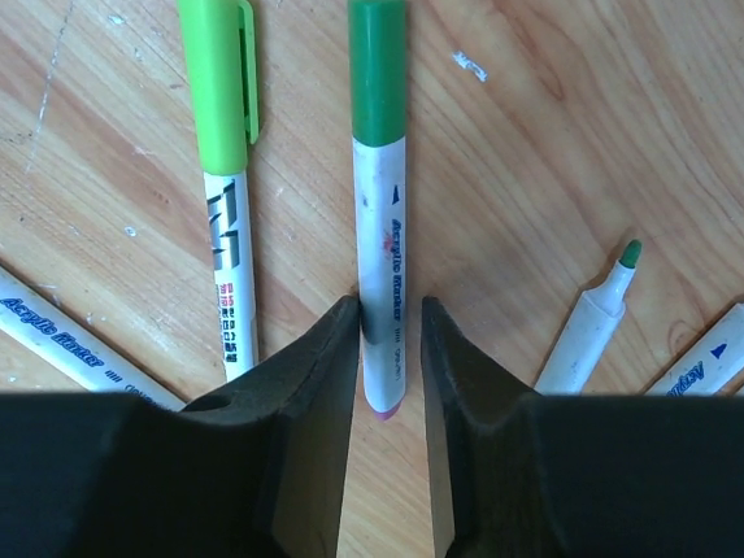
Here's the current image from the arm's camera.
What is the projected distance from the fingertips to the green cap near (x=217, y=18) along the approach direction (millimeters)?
It's 20 mm.
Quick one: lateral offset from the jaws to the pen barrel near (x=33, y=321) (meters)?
It's 0.107 m left.
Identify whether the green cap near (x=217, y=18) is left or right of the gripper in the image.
I'm going with left.
